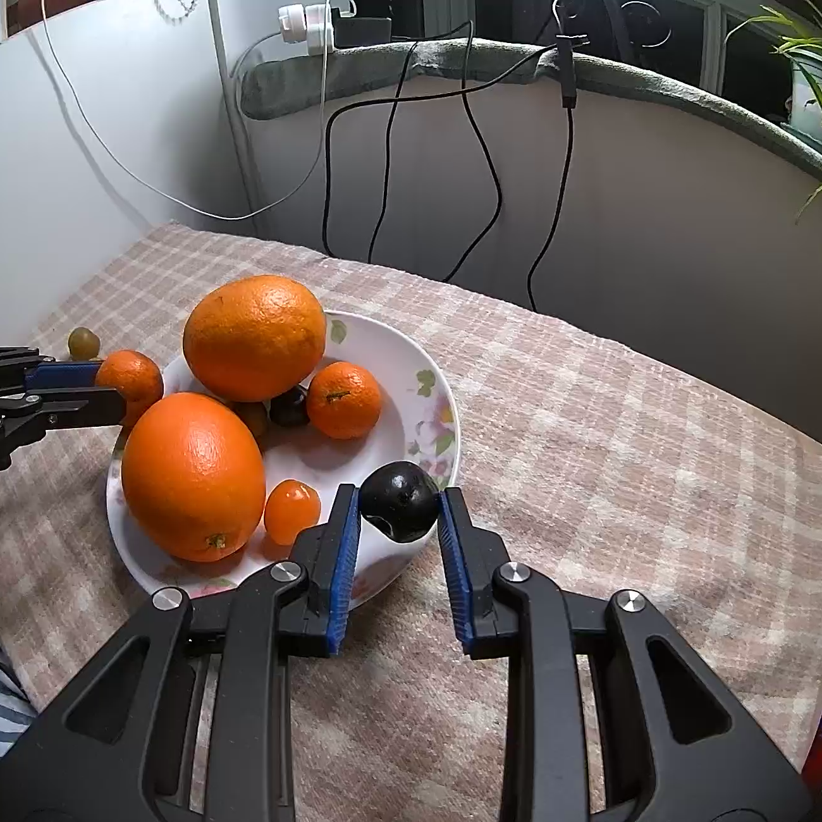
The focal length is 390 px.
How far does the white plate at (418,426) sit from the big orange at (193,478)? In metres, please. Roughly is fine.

0.10 m

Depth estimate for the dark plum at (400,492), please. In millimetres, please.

112 mm

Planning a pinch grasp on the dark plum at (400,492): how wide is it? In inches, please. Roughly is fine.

1 in

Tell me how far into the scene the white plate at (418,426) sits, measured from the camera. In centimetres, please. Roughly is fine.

18 cm

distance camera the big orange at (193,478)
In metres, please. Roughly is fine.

0.12 m

